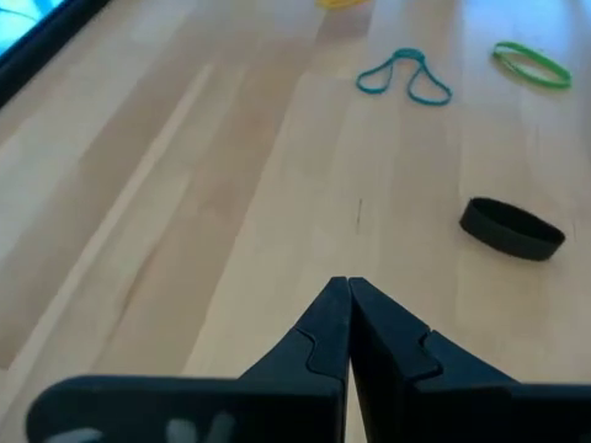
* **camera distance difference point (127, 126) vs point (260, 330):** 9.9 cm
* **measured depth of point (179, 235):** 26.1 cm
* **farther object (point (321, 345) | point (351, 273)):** point (351, 273)
